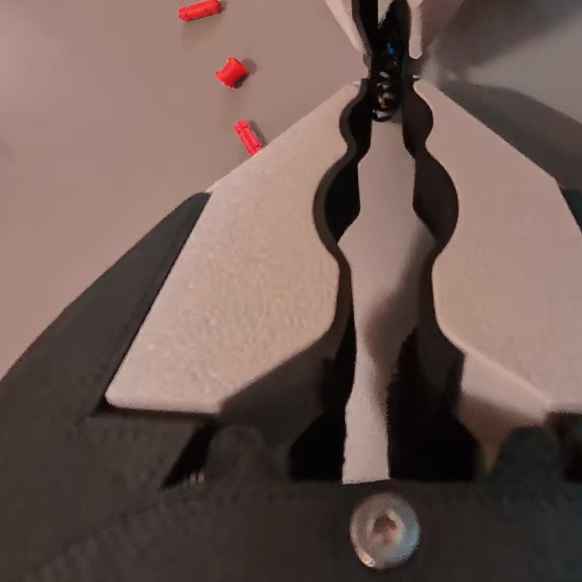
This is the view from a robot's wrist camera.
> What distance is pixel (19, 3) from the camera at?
Roughly 229 mm.
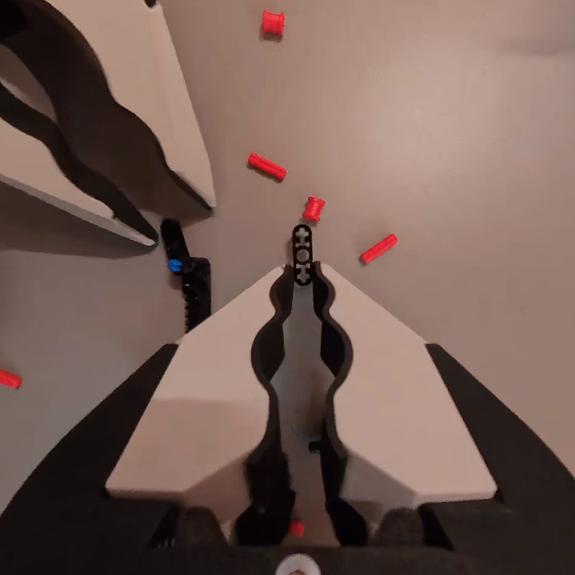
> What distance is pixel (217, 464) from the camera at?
Roughly 66 mm.
